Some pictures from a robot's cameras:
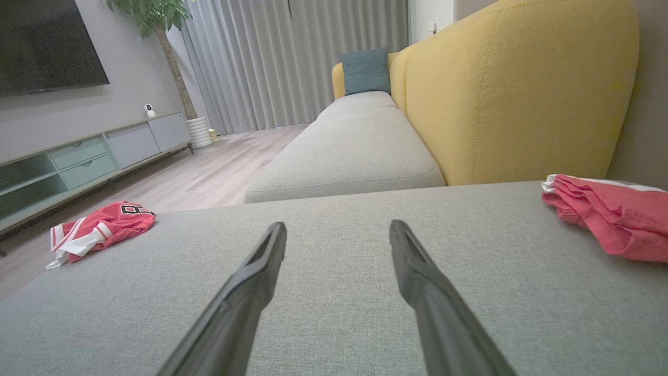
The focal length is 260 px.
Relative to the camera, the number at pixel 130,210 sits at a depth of 532 mm.
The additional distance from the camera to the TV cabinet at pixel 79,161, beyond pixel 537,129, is 1378 mm.
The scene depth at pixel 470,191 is 433 mm.
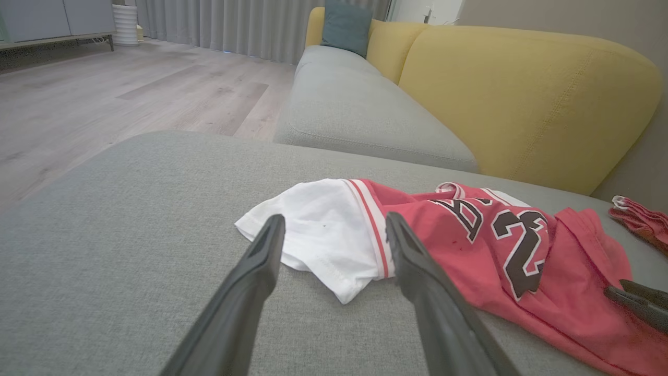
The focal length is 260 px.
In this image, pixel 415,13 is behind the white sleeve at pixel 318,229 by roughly 2011 mm.
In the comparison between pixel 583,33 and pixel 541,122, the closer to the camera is pixel 541,122.
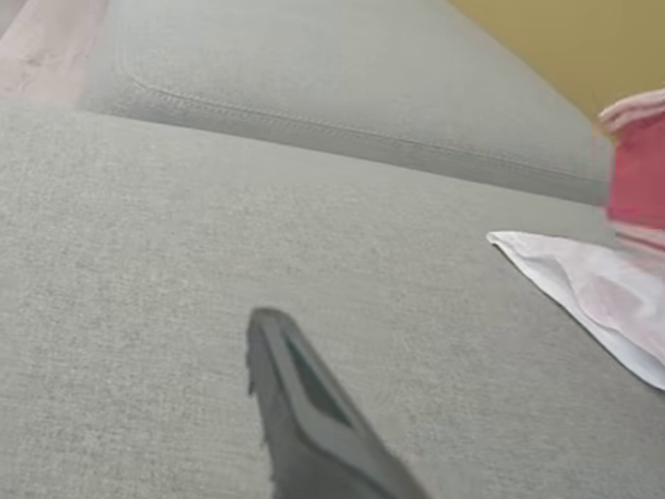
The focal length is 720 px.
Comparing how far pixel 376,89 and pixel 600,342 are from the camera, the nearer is pixel 600,342.
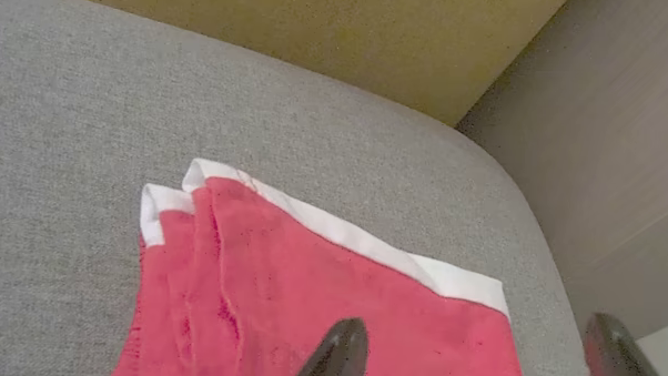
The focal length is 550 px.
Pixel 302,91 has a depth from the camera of 321 mm.
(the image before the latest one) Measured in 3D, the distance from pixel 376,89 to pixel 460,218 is 314 mm.
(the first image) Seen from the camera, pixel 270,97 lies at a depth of 3764 mm.
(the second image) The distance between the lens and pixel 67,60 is 1833 mm.
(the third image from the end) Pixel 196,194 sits 286 mm from the camera.
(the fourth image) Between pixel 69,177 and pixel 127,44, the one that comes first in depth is pixel 69,177.
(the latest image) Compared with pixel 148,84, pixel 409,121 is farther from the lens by 87 mm.
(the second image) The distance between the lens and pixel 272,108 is 1753 mm.
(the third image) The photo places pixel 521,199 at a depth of 537 mm.
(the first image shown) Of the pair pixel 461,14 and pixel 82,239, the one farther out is pixel 461,14.
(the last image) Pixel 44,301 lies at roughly 187 mm from the camera.
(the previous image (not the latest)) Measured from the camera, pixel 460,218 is 468 mm away.
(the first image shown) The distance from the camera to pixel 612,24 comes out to 406 mm.
